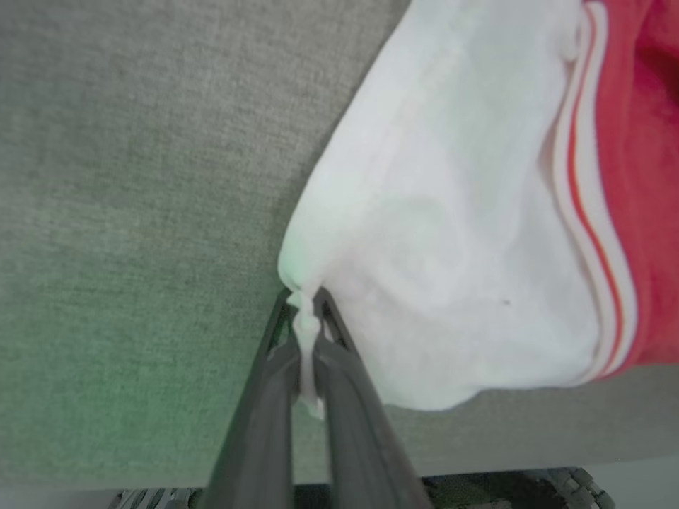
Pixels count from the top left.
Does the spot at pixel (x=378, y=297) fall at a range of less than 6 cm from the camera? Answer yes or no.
No
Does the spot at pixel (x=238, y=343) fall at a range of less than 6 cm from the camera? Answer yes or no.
No
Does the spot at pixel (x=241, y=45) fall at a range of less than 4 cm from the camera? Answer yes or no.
No
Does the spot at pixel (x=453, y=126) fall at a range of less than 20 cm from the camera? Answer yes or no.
Yes
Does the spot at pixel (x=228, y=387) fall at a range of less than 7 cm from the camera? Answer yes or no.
No
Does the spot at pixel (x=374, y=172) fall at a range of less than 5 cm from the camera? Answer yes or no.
No
